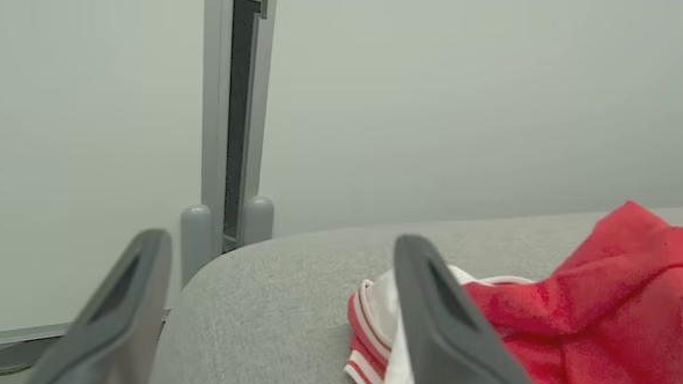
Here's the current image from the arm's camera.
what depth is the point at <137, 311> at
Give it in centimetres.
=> approximately 8.1 cm
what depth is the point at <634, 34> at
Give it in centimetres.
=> approximately 81.6 cm
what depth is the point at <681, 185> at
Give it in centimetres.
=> approximately 102.6 cm
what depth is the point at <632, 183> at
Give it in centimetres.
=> approximately 97.6 cm
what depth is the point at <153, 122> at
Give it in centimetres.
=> approximately 61.6 cm
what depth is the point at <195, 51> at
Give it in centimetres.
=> approximately 59.9 cm
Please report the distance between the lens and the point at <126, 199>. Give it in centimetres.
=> approximately 64.8 cm
